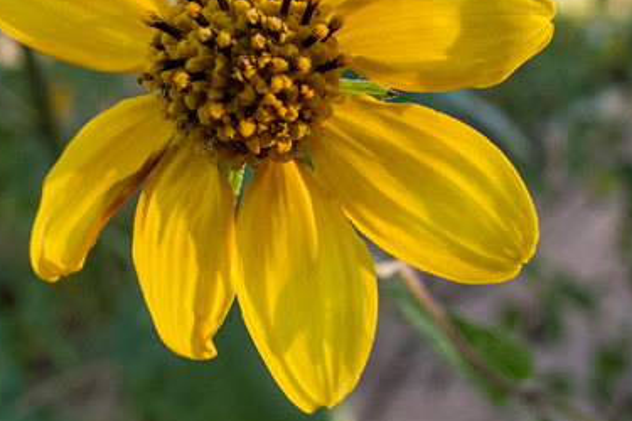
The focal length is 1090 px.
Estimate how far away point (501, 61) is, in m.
0.104
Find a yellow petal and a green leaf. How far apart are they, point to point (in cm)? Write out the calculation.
Yellow petal: at (304, 285), depth ≈ 10.6 cm
Green leaf: at (437, 339), depth ≈ 12.1 cm
Offset in the image plane ≈ 1.7 cm
Depth offset = 12.1 - 10.6 = 1.5 cm
Straight-line distance = sqrt(offset in the image plane^2 + depth offset^2) = sqrt(1.7^2 + 1.5^2) = 2.3 cm
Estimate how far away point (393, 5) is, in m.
0.108
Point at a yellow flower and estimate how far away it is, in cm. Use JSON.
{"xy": [270, 69], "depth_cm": 11.3}
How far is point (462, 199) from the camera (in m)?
0.105
